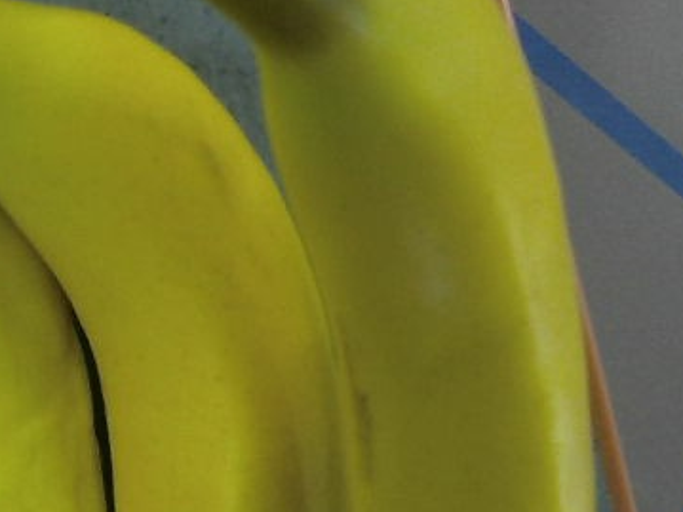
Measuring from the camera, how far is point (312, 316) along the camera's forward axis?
0.14 m

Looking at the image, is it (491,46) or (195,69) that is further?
(195,69)

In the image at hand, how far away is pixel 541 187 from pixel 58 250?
75 millimetres

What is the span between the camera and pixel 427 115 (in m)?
0.11

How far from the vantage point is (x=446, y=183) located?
10.9 centimetres

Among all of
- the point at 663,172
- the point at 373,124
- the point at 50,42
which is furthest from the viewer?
the point at 663,172

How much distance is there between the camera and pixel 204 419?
139mm

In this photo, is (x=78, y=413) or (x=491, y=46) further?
(x=78, y=413)

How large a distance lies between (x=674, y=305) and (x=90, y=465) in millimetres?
167

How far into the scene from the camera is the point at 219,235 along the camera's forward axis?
14.1 centimetres

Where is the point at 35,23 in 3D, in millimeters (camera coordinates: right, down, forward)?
(-46, -35, 137)

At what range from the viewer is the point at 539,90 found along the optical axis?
23.3 cm

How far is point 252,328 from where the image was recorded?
5.51 inches

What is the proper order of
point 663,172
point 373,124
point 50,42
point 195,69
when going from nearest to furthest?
point 373,124, point 50,42, point 195,69, point 663,172

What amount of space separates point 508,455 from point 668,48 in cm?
16.9

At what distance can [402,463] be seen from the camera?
0.384 ft

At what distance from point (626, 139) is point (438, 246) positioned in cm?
14.8

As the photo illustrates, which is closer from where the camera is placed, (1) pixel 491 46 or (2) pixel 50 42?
(1) pixel 491 46

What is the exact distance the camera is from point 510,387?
0.371 ft

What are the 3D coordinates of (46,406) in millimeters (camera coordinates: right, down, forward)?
(-47, 24, 144)

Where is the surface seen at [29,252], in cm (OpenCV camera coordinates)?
(-4.9, -0.1, 14.3)
